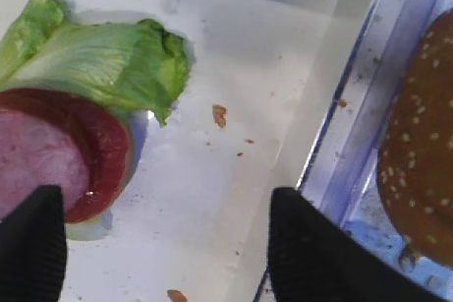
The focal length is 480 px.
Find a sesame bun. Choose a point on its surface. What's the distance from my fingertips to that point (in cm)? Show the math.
Where the fingertips would meet: at (167, 224), depth ≈ 11.9 cm
Sesame bun: at (427, 169), depth ≈ 14.5 cm
Forward = object depth − fingertip depth = 14.5 − 11.9 = 2.6 cm
Right of the fingertips ≈ 7.8 cm
Down from the fingertips ≈ -1.0 cm
Total distance = √(forward² + right² + down²) = √(2.6² + 7.8² + (-1.0)²) = 8.3 cm
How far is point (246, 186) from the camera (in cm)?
23.4
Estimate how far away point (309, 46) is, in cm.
21.3
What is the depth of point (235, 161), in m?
0.232
